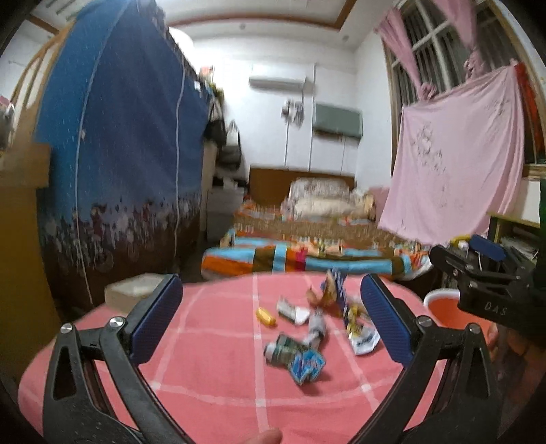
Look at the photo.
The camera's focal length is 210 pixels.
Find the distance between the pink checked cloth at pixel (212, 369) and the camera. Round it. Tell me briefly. Measured from the camera, the pink checked cloth at pixel (212, 369) is 17 centimetres away.
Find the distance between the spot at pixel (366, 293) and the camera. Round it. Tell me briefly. Measured from the camera, the spot at pixel (366, 293) is 10 centimetres away.
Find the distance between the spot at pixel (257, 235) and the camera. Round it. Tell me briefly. Measured from the camera, the spot at pixel (257, 235) is 119 centimetres away.
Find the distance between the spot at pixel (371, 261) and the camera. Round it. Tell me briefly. Measured from the camera, the spot at pixel (371, 261) is 81 centimetres away.
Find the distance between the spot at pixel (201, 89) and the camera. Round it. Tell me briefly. Measured from the camera, the spot at pixel (201, 89) is 159 centimetres away.
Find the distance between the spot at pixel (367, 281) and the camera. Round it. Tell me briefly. Measured from the camera, the spot at pixel (367, 281) is 10 centimetres away.
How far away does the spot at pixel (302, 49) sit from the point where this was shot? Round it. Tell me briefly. Relative to the camera, the spot at pixel (302, 49) sits at a depth of 248 centimetres.
